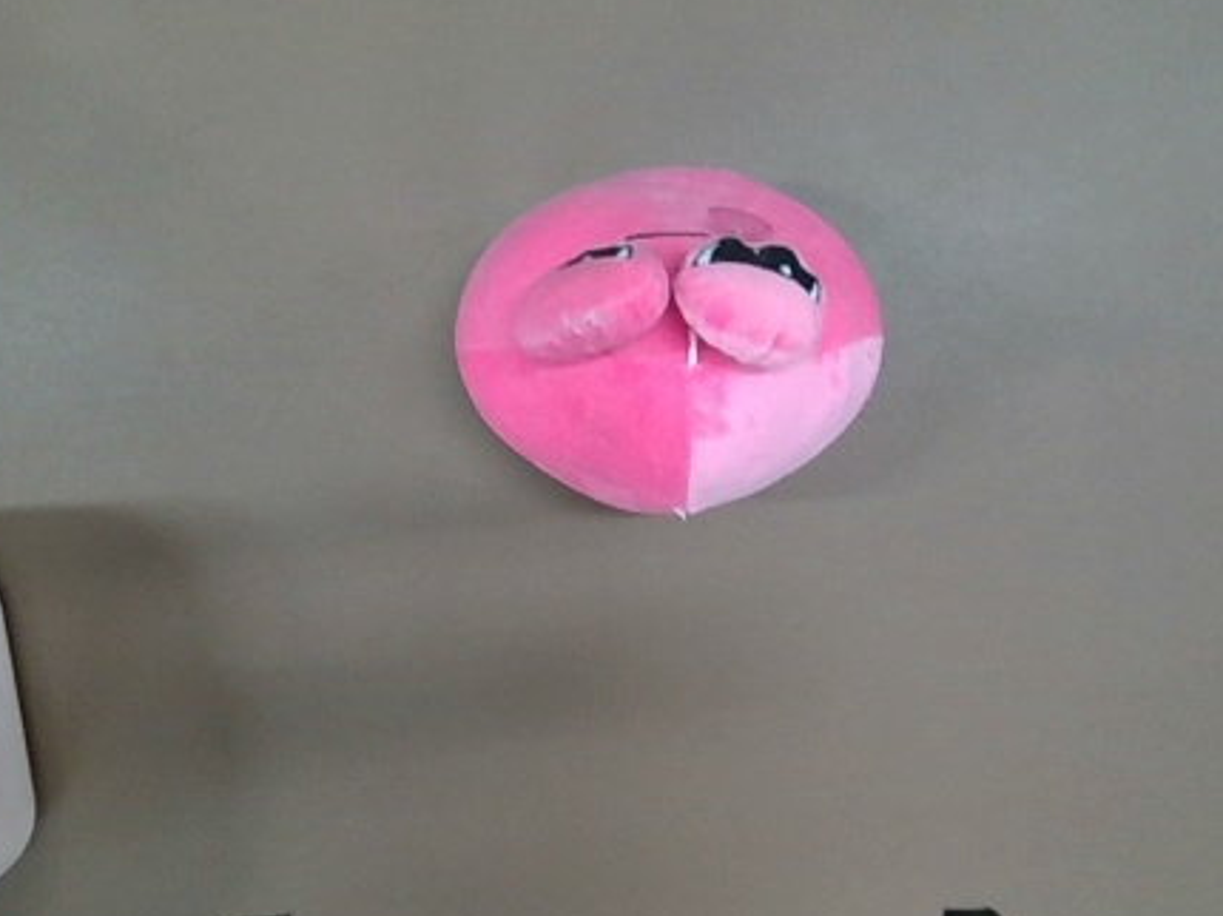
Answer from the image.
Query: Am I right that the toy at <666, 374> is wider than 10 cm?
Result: Yep
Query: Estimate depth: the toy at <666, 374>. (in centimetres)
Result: Around 42.9 cm
